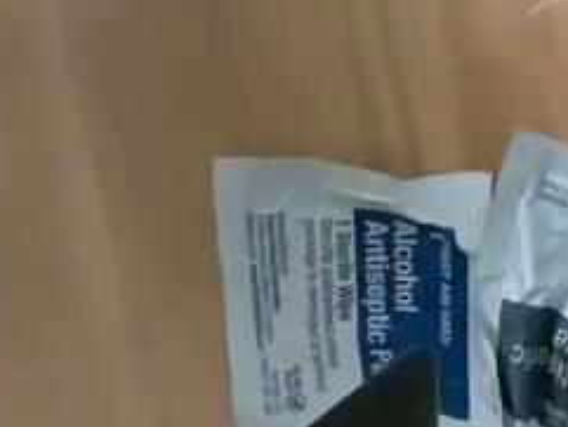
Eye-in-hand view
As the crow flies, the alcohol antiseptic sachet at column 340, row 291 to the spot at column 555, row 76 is 49 mm.
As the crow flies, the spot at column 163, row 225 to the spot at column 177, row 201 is 5 mm.
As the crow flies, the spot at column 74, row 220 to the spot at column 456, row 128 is 67 mm.
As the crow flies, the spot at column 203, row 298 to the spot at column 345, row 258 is 27 mm.
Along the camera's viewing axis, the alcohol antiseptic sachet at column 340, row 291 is 125 mm out.
